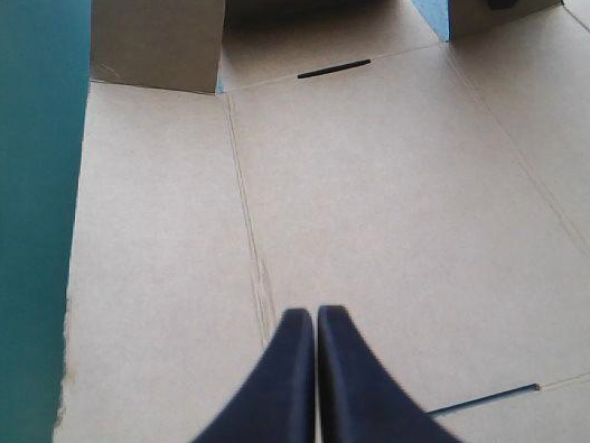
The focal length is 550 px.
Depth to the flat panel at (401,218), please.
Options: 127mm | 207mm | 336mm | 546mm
336mm
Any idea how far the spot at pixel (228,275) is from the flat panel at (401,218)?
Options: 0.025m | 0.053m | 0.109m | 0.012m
0.109m
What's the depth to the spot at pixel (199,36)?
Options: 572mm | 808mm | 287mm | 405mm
405mm
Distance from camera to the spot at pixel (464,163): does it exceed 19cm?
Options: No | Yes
Yes
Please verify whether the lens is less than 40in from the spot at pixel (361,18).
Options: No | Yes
Yes
